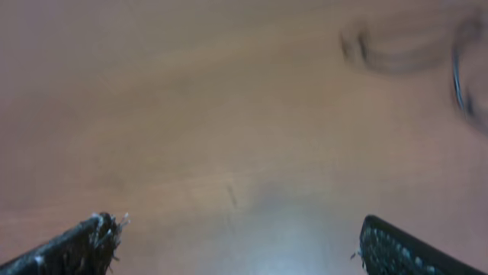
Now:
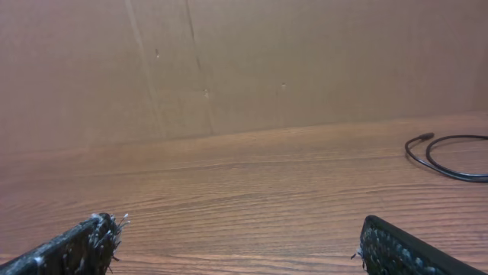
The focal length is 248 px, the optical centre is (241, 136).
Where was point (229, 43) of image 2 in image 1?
out of view
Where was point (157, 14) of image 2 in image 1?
out of view
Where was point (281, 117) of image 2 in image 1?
[226, 44]
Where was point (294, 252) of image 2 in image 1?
[246, 176]
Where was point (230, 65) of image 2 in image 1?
out of view
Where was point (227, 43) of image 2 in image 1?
out of view
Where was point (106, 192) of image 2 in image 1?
[49, 154]
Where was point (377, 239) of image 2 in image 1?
on the gripper
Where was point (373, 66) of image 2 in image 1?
out of view
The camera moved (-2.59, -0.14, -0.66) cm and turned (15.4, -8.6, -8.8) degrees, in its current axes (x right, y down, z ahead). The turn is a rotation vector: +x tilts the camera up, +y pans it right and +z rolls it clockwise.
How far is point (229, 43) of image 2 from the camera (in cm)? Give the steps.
Same point in image 1: out of view, so can't triangulate
Estimated depth ~ 56.6 cm
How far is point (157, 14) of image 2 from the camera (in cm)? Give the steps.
Same point in image 1: out of view, so can't triangulate
Estimated depth ~ 55.9 cm
